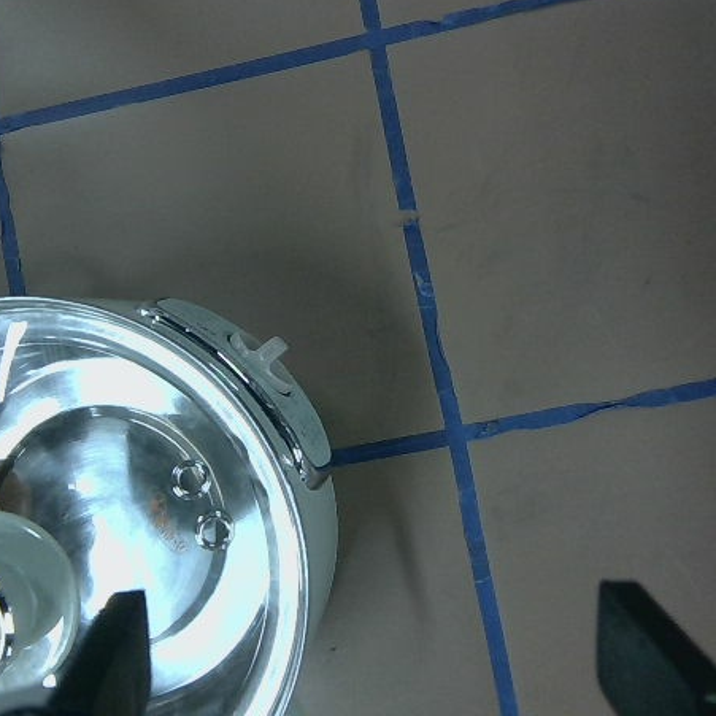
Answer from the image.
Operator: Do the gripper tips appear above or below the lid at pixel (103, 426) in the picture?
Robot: below
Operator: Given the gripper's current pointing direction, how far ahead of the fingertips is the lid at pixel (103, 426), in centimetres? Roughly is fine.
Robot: 24
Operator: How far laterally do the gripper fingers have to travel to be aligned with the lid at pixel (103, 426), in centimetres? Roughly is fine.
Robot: left 13
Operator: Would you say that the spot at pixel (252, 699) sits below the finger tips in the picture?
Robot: yes
